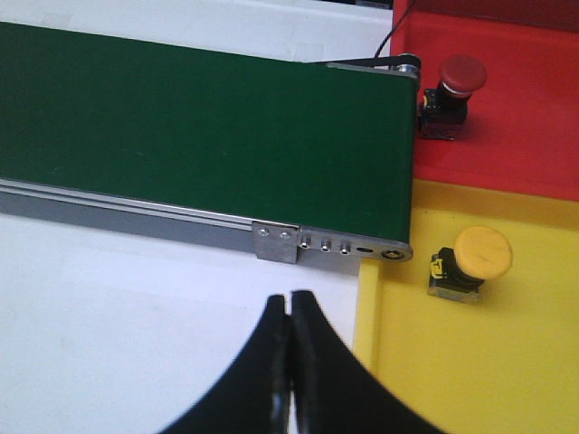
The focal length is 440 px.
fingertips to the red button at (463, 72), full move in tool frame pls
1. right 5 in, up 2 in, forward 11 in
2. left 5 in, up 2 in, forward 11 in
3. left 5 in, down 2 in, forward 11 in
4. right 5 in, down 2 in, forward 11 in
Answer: 1.
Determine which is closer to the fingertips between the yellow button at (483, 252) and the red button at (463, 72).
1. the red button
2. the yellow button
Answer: 2.
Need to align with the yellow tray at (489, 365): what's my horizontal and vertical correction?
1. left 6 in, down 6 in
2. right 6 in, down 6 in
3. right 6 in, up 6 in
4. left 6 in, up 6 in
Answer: 2.
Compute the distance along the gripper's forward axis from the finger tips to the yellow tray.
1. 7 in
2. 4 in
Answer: 1.
